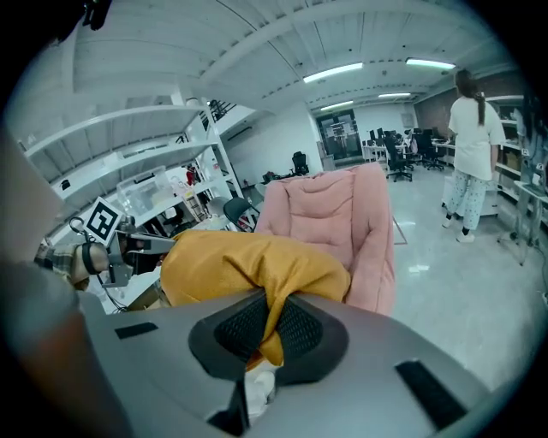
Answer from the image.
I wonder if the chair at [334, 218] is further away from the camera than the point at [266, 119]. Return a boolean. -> False
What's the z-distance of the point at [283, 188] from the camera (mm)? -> ~776 mm.
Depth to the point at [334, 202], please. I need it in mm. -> ~603 mm.
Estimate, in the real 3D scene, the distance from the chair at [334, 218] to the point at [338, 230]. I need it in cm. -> ~6.5 cm.
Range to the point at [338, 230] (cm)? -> ~59.7 cm.
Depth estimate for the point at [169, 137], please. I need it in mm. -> ~1196 mm.
